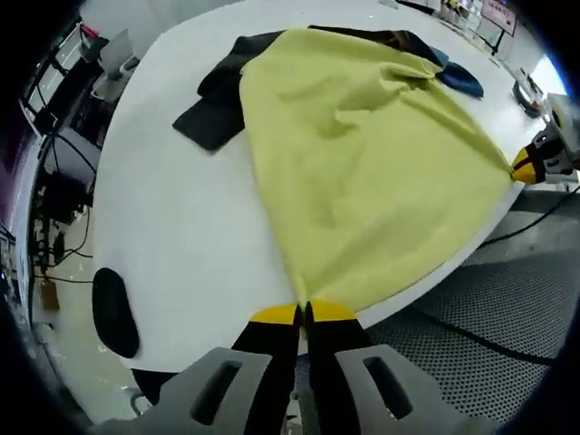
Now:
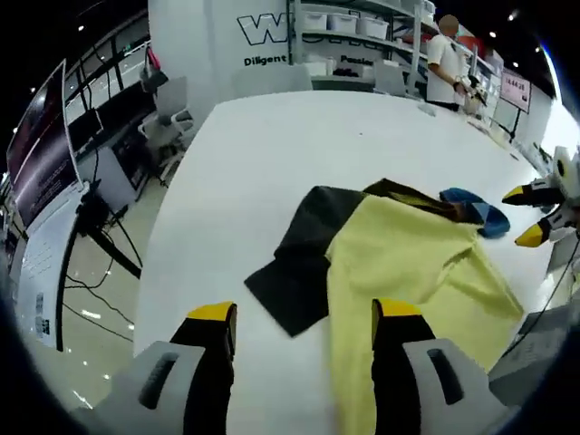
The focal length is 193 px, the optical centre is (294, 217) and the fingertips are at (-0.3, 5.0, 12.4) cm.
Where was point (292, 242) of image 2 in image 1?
[210, 74]
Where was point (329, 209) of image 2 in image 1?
[250, 46]
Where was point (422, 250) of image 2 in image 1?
[355, 65]
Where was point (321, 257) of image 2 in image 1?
[236, 75]
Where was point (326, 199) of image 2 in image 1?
[249, 42]
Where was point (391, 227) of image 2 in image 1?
[316, 48]
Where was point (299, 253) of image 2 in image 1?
[217, 80]
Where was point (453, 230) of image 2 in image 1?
[396, 56]
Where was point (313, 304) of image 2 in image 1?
[232, 120]
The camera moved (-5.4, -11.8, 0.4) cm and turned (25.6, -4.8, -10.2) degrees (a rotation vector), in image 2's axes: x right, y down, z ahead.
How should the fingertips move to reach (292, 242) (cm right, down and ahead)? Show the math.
In image 1: (210, 74)
Lens distortion: too large to triangulate
Depth by eye ≈ 22.9 cm
Right of the camera = (x − centre x) × depth ÷ focal length = (292 − 294) × 22.9 ÷ 193 = -0.2 cm
Down from the camera = (y − centre y) × depth ÷ focal length = (242 − 217) × 22.9 ÷ 193 = 3.0 cm
From the fingertips = (right, down, depth) − fingertips = (-0.2, 3.0, 22.9) − (-0.3, 5.0, 12.4) = (0.1, -2.0, 10.5) cm
Is that point where the fingertips would close? no
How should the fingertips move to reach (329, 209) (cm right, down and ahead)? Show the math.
In image 1: (250, 46)
Lens distortion: too large to triangulate
Depth by eye ≈ 24.3 cm
Right of the camera = (x − centre x) × depth ÷ focal length = (329 − 294) × 24.3 ÷ 193 = 4.4 cm
Down from the camera = (y − centre y) × depth ÷ focal length = (209 − 217) × 24.3 ÷ 193 = -1.0 cm
From the fingertips = (right, down, depth) − fingertips = (4.4, -1.0, 24.3) − (-0.3, 5.0, 12.4) = (4.7, -6.0, 11.9) cm
Is that point where the fingertips would close? no
